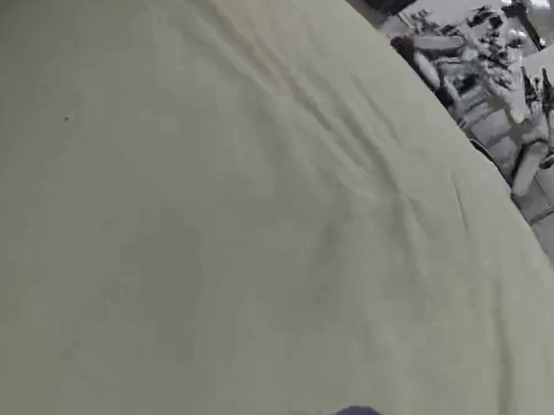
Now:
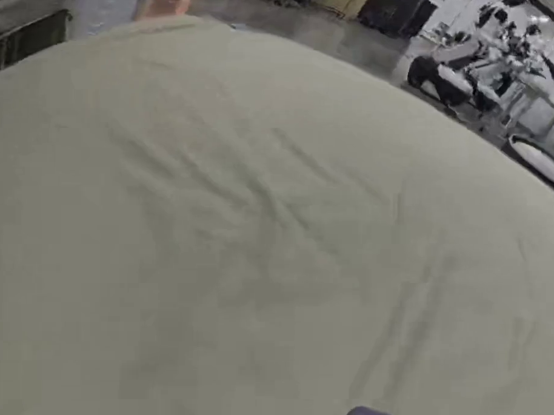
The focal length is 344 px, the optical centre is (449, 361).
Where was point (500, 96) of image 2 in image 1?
[460, 96]
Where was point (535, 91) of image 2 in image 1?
[500, 102]
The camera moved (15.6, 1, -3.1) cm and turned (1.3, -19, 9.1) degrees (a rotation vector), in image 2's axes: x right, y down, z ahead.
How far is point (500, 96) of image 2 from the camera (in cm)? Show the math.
Match in image 1: (460, 96)
Lens distortion: too large to triangulate
Depth by eye ≈ 387.5 cm
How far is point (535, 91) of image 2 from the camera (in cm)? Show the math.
Match in image 1: (500, 102)
Lens distortion: too large to triangulate
Depth by eye ≈ 279.4 cm
